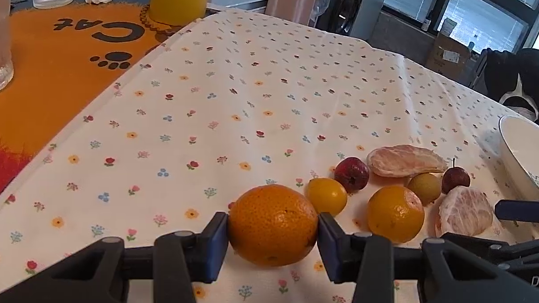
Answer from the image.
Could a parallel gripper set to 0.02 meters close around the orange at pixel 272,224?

No

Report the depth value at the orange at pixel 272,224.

5.1 inches

